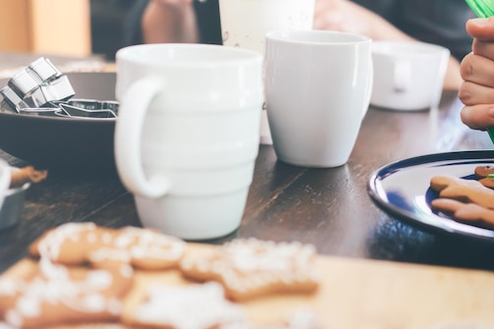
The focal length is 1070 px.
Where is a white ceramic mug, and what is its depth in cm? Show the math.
Location: (188, 135)
Opposite edges: (186, 44), (192, 239)
Size in pixels = sqrt((192 - 186)^2 + (239 - 44)^2) = 195 px
True size ≈ 11.1 cm
Depth = focal length * true size / size in pixels = 1070 * 11.1 / 195 = 60.9 cm
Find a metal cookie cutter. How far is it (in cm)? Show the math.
Location: (88, 108)
Opposite edges: (60, 107), (118, 109)
Size in pixels = sqrt((118 - 60)^2 + (109 - 107)^2) = 58 px
True size ≈ 4.1 cm
Depth = focal length * true size / size in pixels = 1070 * 4.1 / 58 = 75.6 cm
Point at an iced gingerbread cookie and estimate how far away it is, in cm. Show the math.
Location: (108, 246)
Opposite edges: (35, 242), (183, 249)
Size in pixels = sqrt((183 - 35)^2 + (249 - 242)^2) = 148 px
True size ≈ 8.0 cm
Depth = focal length * true size / size in pixels = 1070 * 8.0 / 148 = 57.8 cm
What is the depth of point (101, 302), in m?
0.527
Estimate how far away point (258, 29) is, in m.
0.839
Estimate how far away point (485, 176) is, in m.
0.734
